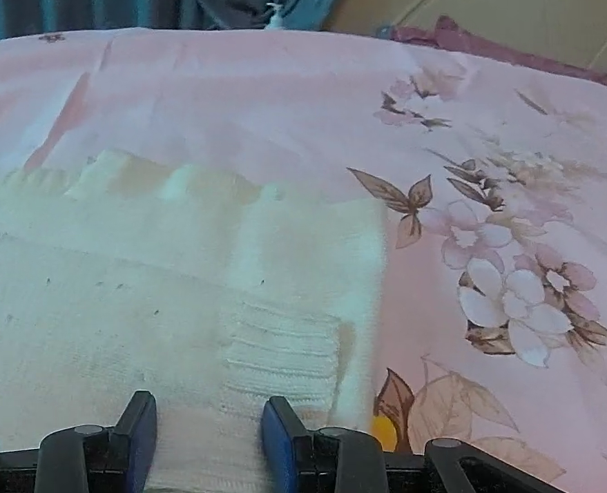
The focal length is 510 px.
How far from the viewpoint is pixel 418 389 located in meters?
0.188

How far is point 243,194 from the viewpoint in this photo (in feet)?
0.785

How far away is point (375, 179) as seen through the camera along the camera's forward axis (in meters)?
0.292

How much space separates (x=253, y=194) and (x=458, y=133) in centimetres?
18.1

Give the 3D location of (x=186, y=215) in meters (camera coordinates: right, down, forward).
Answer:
(-0.051, -0.014, 0.219)

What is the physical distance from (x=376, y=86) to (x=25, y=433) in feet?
1.116

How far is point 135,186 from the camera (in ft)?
0.759

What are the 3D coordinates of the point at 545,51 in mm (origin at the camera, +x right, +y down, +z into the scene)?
(864, -676, 1561)

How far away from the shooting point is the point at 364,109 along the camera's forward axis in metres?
0.355

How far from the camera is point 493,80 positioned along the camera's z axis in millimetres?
440

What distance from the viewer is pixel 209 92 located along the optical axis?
0.333 m

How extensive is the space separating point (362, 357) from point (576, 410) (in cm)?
10.4

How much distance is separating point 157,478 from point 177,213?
0.123m

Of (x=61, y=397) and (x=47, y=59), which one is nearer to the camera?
(x=61, y=397)

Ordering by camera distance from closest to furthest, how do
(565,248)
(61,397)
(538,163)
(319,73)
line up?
(61,397) → (565,248) → (538,163) → (319,73)

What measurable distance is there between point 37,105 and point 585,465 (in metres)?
0.356

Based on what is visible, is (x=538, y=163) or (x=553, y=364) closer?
(x=553, y=364)

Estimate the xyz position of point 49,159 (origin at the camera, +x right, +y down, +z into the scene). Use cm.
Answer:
(-13.7, -5.0, 25.5)

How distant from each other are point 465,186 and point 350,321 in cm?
15.5

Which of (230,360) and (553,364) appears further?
(553,364)

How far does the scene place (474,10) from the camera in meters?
1.462

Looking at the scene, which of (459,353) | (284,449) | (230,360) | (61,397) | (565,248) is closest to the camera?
(284,449)

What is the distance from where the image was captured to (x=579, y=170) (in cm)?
34.4
